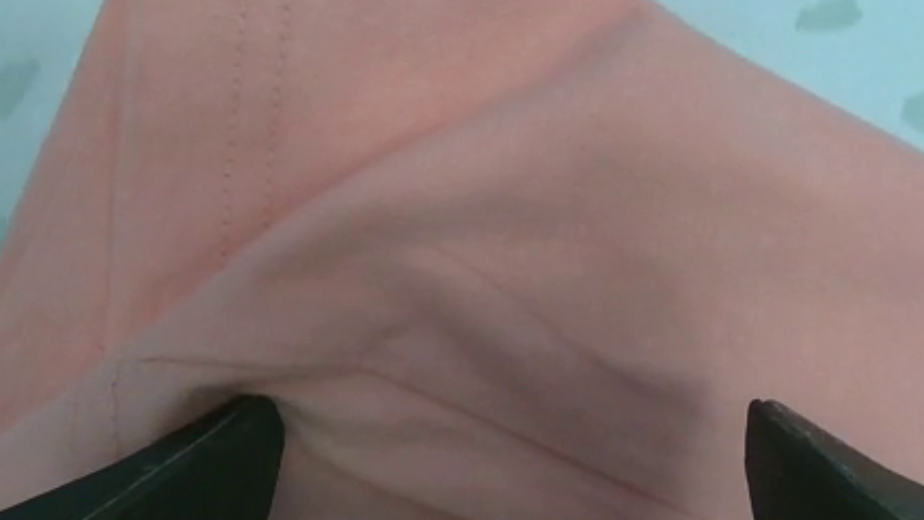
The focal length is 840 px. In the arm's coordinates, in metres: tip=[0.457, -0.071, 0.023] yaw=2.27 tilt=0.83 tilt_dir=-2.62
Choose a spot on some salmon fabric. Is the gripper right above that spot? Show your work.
Salmon fabric: at (396, 178)
Spot straight below the gripper: (501, 410)
Offset right in the picture ≈ -0.020 m
Offset up in the picture ≈ 0.042 m
Picture right, in the arm's axes = (cos(yaw), sin(yaw)) = (cos(2.27), sin(2.27)) = (-0.644, 0.765)
Picture up, in the arm's axes = (-sin(yaw), cos(yaw)) = (-0.765, -0.644)
Move = offset right * picture right + offset up * picture up = -0.020 * (-0.644, 0.765) + 0.042 * (-0.765, -0.644) = (-0.019, -0.042) m
Goal = tip + move = (0.457, -0.071) + (-0.019, -0.042) = (0.438, -0.113) m
Length of the move = sqrt((-0.019)^2 + (-0.042)^2) = 0.046 m
Lined up (within 0.02 m)? 0.046 >= 0.02, so no
